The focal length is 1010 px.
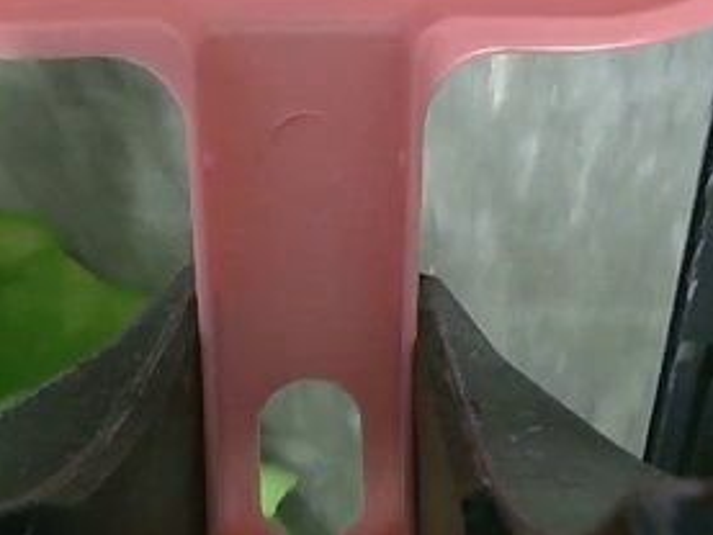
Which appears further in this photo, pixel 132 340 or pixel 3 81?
pixel 3 81

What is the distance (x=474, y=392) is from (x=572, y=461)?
0.017 meters

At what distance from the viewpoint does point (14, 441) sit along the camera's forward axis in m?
0.085

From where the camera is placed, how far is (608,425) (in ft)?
1.178

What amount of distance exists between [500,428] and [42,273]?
0.138 metres

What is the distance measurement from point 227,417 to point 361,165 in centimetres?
3.5

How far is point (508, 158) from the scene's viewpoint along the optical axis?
29.7 centimetres

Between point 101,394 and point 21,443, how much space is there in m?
0.013

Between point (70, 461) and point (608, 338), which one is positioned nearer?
point (70, 461)

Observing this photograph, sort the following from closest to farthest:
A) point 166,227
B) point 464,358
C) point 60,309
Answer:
point 464,358 < point 60,309 < point 166,227

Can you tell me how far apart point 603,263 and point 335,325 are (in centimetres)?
21.4

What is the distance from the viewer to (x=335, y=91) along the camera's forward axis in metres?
0.114

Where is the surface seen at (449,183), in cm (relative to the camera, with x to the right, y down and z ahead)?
(2.8, -2.5, 30.0)

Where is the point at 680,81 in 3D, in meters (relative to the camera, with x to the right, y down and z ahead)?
(0.094, -0.054, 0.287)

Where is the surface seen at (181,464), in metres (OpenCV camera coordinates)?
(-0.016, 0.018, 0.096)

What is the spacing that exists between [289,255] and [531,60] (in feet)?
0.590

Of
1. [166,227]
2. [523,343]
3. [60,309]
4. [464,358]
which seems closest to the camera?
[464,358]

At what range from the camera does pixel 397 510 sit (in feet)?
0.422

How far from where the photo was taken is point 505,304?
326 millimetres

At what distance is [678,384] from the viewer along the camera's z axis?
0.349 metres

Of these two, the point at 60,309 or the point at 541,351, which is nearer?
the point at 60,309

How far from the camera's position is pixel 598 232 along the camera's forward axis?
31.4cm

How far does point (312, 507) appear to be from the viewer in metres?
0.369
